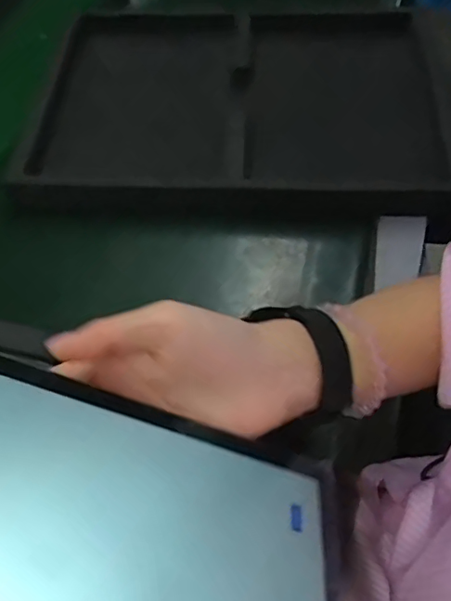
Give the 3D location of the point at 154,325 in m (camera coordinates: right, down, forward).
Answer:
(-0.033, 0.012, 0.254)

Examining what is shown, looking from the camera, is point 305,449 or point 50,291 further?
point 50,291

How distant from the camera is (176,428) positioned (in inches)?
9.95

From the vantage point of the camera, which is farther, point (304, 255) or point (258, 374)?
point (304, 255)

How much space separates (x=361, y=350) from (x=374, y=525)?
250mm

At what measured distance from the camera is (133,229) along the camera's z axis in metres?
0.521

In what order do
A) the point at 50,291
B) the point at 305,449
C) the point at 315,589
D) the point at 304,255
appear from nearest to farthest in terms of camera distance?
the point at 315,589, the point at 305,449, the point at 304,255, the point at 50,291

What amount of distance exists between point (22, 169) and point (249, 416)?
34.9cm

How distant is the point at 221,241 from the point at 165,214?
5.8 cm

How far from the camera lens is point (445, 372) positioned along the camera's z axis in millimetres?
339

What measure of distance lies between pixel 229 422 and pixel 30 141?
36.7 cm

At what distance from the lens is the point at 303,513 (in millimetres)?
260

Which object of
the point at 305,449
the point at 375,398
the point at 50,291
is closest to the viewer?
the point at 375,398

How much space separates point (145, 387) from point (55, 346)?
0.050 m

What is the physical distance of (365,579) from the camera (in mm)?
472

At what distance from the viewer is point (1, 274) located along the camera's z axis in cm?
56.6

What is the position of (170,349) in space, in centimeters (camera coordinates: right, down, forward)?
(-2.6, 2.3, 25.7)

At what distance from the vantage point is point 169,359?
0.258 m

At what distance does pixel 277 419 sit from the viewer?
0.911 feet

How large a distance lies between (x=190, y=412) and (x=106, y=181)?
305 millimetres

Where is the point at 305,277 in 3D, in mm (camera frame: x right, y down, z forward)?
(71, -21, 478)

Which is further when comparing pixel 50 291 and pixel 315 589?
pixel 50 291

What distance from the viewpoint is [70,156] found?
516 mm
